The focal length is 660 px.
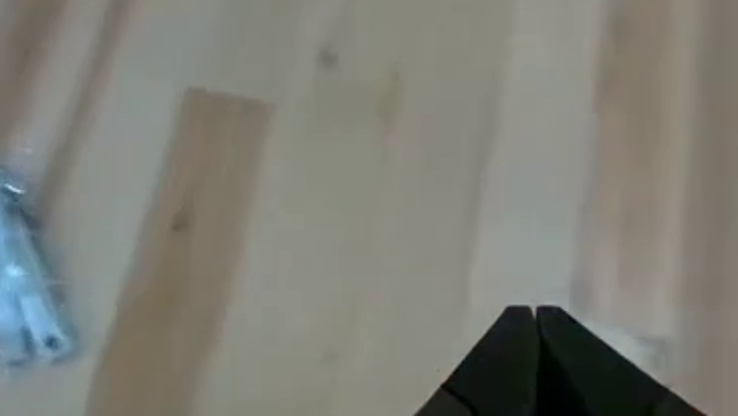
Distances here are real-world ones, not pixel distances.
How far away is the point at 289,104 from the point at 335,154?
0.102ft

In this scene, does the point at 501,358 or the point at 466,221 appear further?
the point at 466,221

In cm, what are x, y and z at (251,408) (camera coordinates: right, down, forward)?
(-4.4, 7.8, 26.2)

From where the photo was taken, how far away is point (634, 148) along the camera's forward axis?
28.4 centimetres

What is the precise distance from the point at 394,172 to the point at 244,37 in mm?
92

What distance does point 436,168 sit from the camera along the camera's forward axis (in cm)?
28.5

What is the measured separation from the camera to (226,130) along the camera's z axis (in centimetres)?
29.4

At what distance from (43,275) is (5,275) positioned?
1.3cm

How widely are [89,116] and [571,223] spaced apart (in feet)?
0.691

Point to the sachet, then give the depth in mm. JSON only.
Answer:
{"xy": [19, 267], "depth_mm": 276}

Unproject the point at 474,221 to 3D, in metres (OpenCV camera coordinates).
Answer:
(0.046, 0.006, 0.278)

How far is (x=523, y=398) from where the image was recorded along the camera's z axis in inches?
2.74

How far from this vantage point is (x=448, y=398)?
71mm

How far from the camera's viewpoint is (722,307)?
0.859ft

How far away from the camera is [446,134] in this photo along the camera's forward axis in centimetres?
28.9

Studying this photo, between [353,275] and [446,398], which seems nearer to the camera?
[446,398]

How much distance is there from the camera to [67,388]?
0.877 feet

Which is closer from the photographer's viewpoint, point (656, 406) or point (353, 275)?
point (656, 406)
